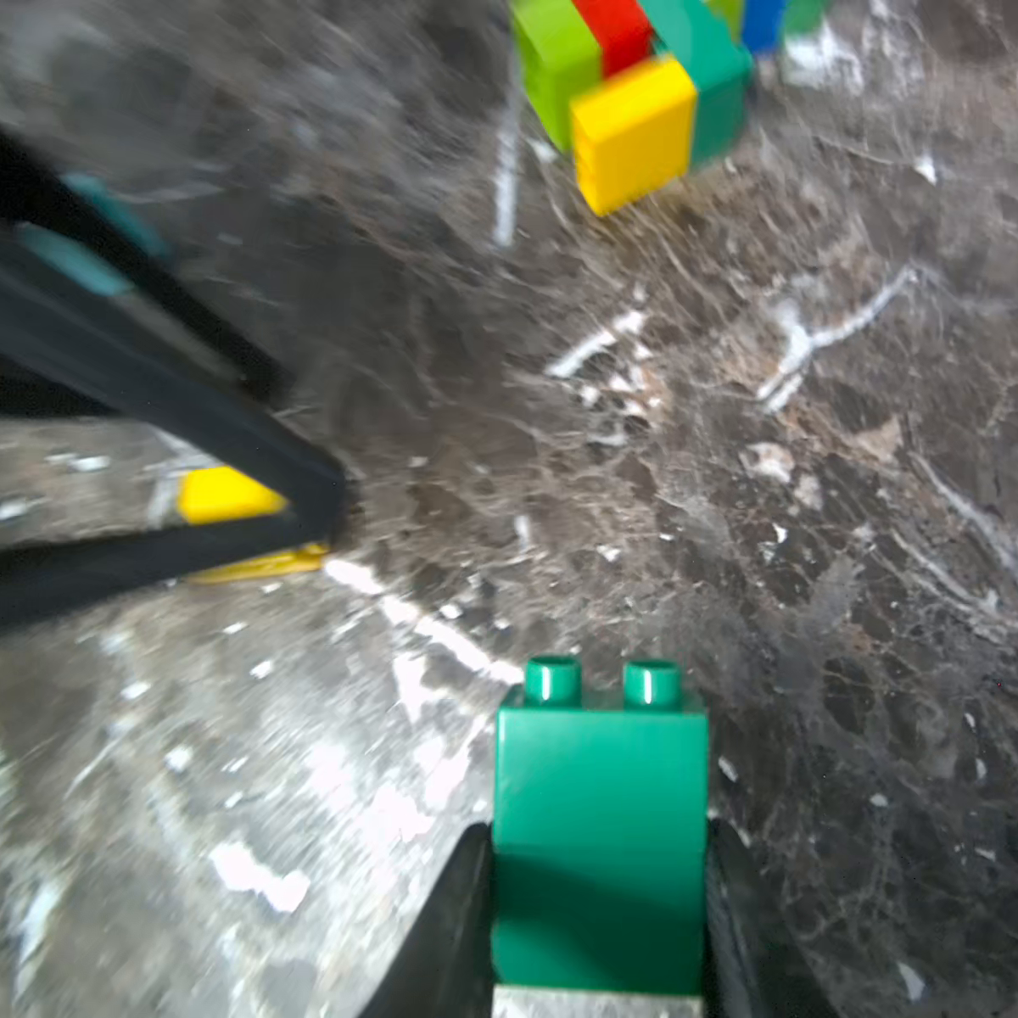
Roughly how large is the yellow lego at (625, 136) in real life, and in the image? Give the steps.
True span ≈ 4.3 cm
Endpoints: (575, 162), (695, 102)
Span in the image = √((695 − 575)² + (162 − 102)²) = 134 px
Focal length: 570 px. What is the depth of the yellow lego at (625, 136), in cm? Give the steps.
Distance from the camera = focal length × true span / span in the image = 570 × 4.3 / 134 = 18.3 cm
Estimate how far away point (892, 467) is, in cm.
18.3
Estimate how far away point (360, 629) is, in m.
0.182
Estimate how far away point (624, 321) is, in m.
0.202
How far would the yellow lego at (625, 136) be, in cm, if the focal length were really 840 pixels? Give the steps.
Distance from the camera = focal length × true span / span in the image = 840 × 4.3 / 134 = 27.0 cm
